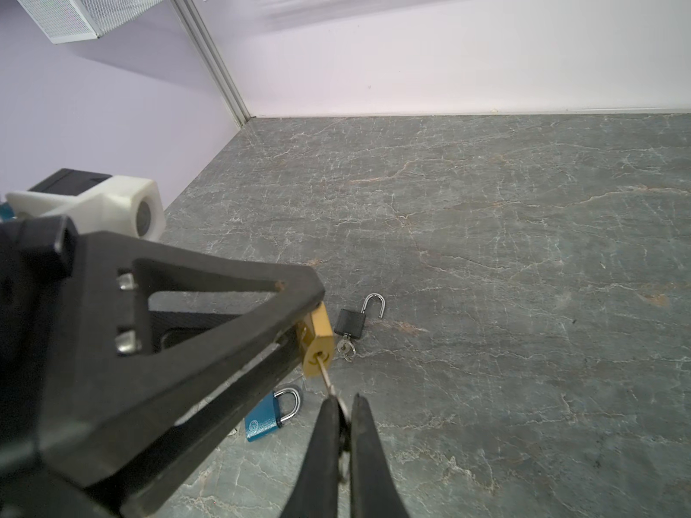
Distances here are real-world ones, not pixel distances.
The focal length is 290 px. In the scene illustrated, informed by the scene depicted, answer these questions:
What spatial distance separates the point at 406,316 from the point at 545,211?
0.733ft

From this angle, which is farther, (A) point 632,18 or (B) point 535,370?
(A) point 632,18

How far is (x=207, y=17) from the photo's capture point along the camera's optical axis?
65.0 cm

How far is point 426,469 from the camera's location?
263 millimetres

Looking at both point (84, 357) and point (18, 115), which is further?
point (18, 115)

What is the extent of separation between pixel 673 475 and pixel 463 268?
220 mm

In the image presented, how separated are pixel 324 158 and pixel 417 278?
0.325 meters

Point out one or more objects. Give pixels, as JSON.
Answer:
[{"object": "thin silver key", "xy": [325, 375]}]

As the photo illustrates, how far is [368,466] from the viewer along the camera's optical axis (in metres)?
0.063

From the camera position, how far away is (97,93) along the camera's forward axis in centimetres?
53.6

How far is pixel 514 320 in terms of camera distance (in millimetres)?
313

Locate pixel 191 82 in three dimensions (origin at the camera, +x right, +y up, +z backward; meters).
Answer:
(-0.373, 0.401, -0.685)

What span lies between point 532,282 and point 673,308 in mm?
115

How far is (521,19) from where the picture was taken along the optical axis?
0.433m

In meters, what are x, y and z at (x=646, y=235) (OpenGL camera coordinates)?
(0.334, 0.024, -0.326)

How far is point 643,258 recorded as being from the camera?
0.314 m

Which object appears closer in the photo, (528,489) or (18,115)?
(528,489)

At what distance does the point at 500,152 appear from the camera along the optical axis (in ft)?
1.504
